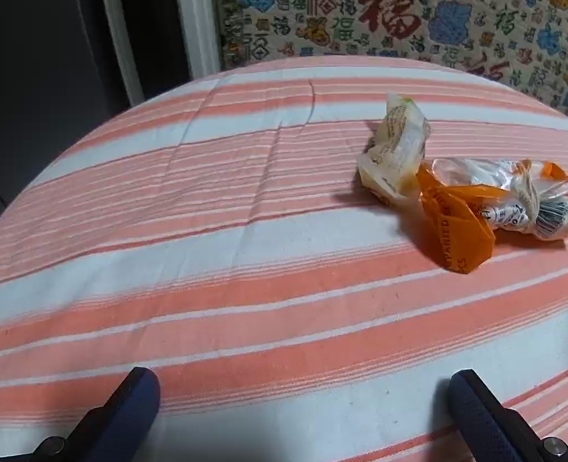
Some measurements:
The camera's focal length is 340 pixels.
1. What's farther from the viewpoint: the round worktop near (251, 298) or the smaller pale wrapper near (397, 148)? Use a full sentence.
Comparing the smaller pale wrapper near (397, 148) and the round worktop near (251, 298), the more distant object is the smaller pale wrapper.
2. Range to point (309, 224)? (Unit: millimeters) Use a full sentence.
Relative to the camera, point (309, 224) sits at a depth of 152mm.
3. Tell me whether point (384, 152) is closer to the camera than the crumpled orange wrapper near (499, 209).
no
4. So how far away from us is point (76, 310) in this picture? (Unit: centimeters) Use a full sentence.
From where the picture was taken, point (76, 310) is about 12.4cm away.
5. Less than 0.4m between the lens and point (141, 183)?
yes
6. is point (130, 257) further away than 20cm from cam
no
